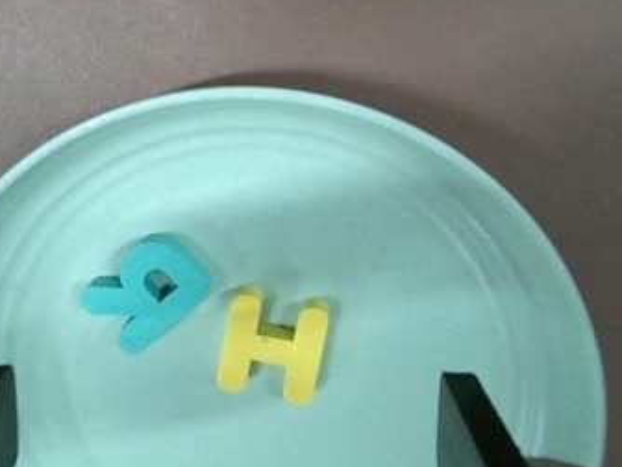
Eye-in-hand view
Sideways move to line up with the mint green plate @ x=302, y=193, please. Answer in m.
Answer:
right: 0.019
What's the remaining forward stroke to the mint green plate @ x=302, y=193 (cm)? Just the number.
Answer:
5.0
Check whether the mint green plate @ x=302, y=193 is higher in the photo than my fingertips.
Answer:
yes
